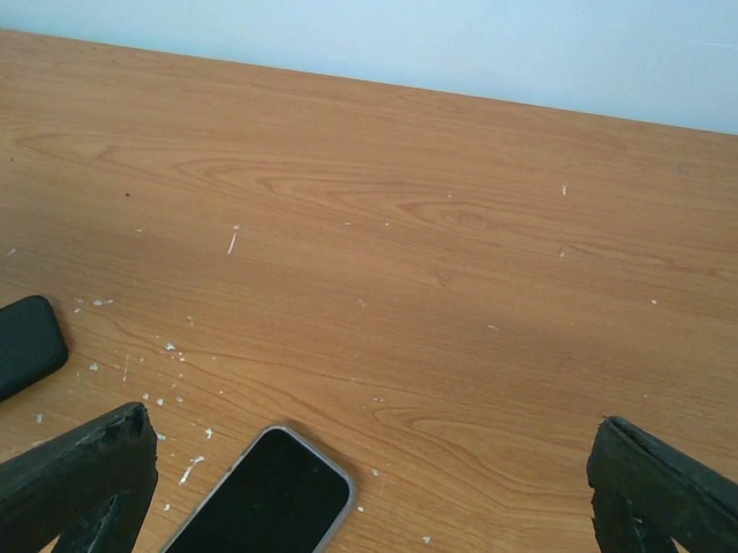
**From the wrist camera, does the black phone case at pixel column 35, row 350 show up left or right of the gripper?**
left

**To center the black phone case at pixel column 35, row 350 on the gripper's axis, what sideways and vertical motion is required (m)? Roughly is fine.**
left by 0.26 and down by 0.13

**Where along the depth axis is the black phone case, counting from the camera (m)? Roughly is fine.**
0.34

